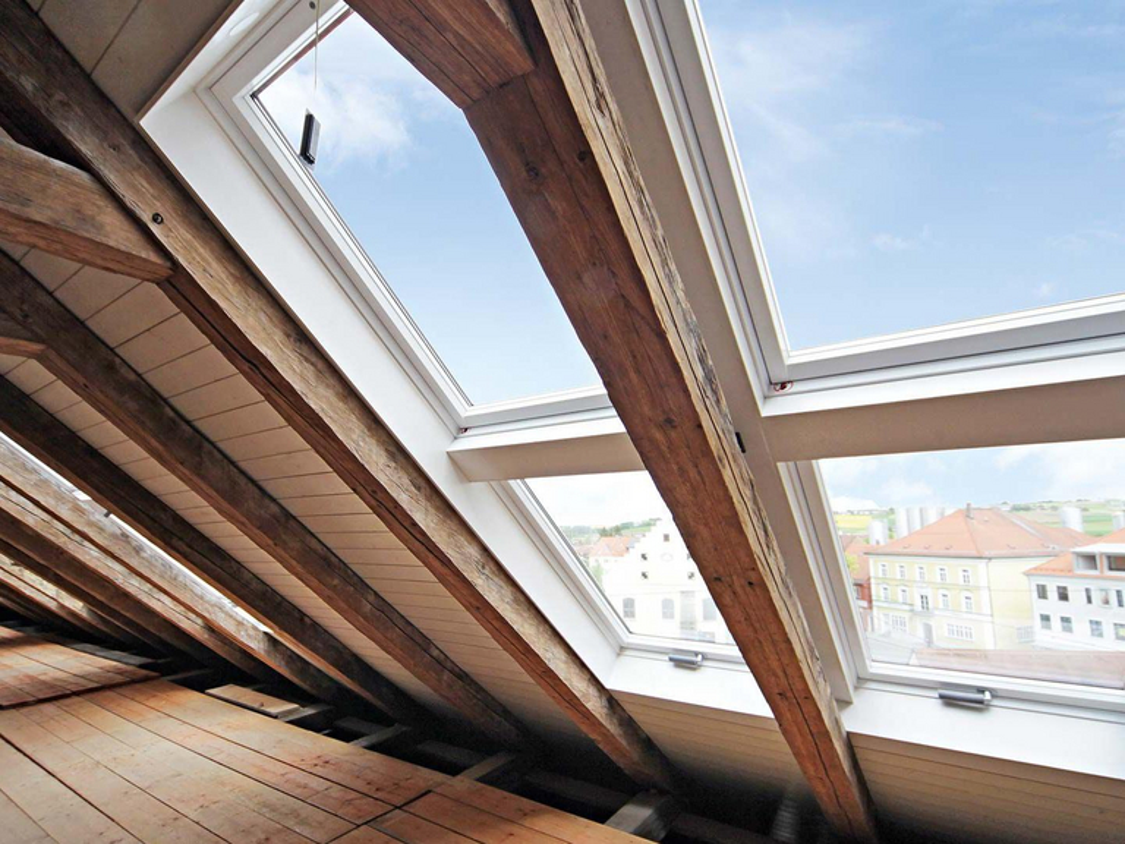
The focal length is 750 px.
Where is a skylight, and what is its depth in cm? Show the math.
Location: (429, 217)
Edge pixels: (321, 41), (547, 390)
Size in the image = √((547 − 321)² + (390 − 41)²) = 416 px
True size ≈ 115.0 cm
Distance from the camera = focal length × true size / size in the image = 750 × 115.0 / 416 = 207.3 cm
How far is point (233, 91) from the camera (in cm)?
175.2
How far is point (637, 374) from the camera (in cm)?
149.8
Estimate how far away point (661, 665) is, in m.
3.109
